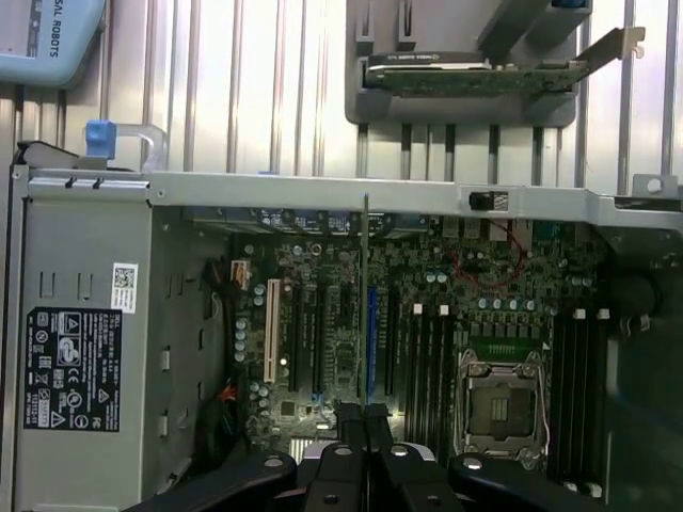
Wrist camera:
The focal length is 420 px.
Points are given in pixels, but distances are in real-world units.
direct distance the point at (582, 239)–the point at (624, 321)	0.077 m
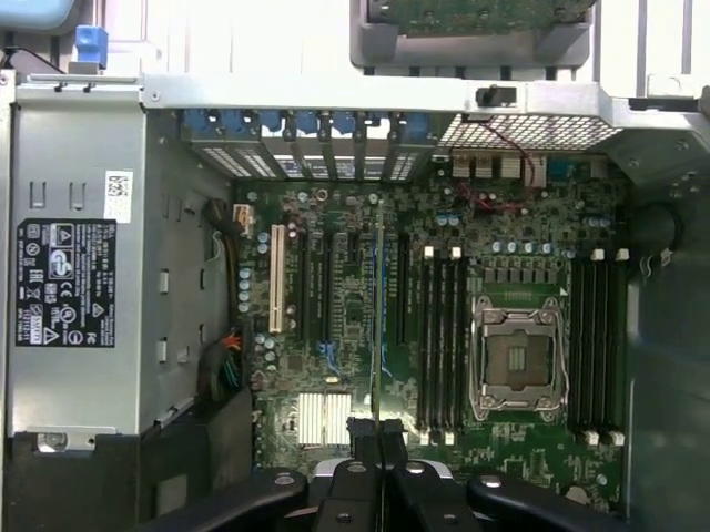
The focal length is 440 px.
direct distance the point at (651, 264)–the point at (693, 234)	0.047 m
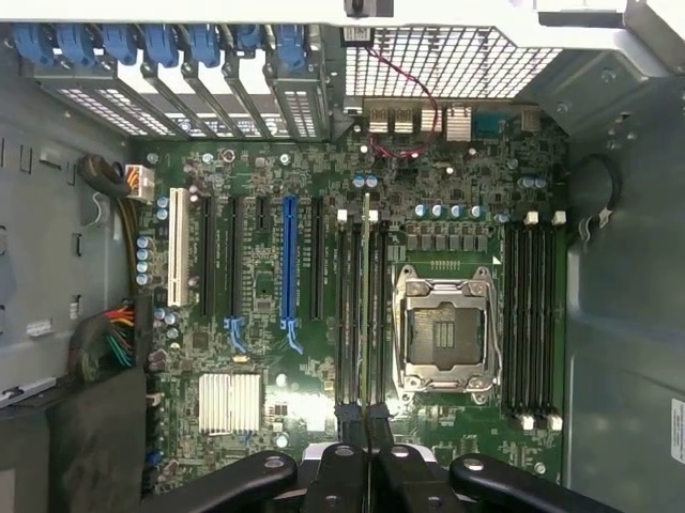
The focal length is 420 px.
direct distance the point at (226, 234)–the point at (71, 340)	0.121 m
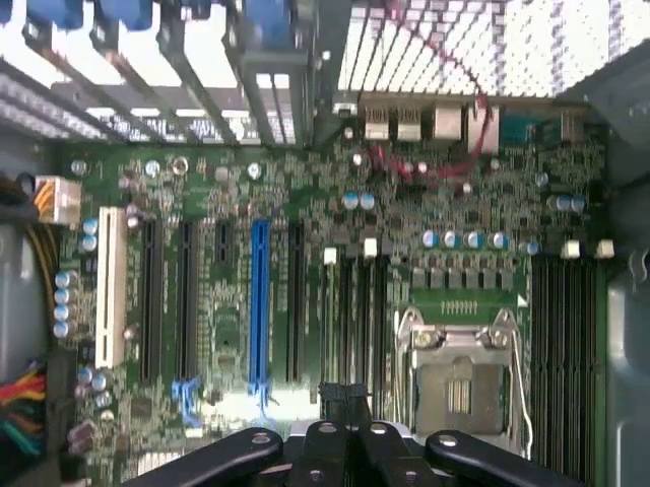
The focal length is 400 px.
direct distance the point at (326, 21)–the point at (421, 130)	0.103 m
